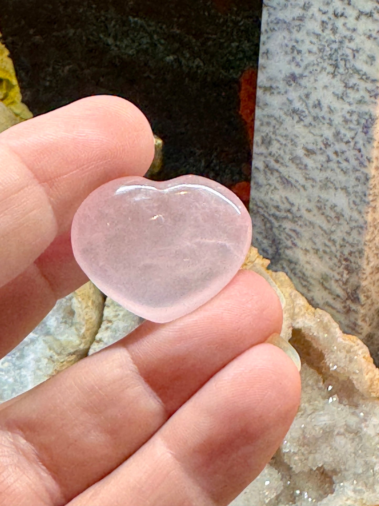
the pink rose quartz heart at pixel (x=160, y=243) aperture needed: 3.0cm
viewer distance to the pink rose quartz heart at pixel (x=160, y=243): 13.4cm
